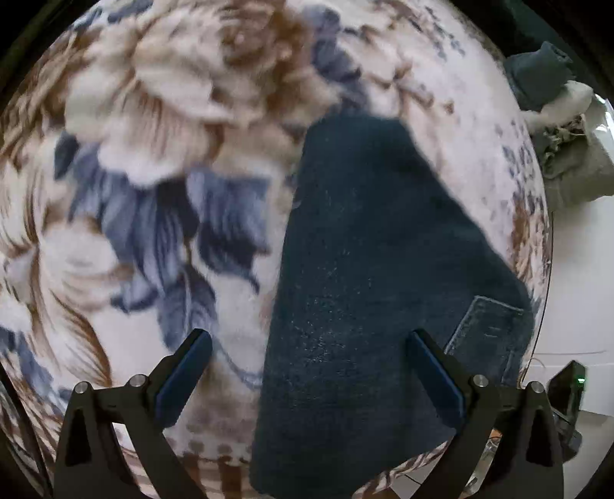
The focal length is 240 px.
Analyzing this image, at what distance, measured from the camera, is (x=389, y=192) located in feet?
0.428

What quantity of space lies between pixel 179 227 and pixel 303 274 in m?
0.068

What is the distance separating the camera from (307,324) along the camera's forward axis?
0.393ft

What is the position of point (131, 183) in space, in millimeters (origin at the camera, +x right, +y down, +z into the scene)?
(-88, -39, 88)

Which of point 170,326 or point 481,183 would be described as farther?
point 481,183

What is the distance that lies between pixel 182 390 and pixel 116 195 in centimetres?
9.7

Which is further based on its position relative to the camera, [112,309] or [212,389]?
[212,389]

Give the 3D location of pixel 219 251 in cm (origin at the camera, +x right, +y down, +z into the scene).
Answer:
(-4.5, -0.5, 11.2)

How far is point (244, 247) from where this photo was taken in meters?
0.117

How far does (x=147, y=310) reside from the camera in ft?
0.323

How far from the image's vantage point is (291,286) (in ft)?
0.401

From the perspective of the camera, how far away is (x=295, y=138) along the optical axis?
118mm

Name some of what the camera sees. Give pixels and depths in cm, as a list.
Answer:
- floral blanket [153,161]: 9.1 cm

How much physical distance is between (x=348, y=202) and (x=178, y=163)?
9.3 cm

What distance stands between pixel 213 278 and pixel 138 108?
0.107m

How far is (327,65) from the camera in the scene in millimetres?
116

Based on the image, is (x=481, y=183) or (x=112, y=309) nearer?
(x=112, y=309)

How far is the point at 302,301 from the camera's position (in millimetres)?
121
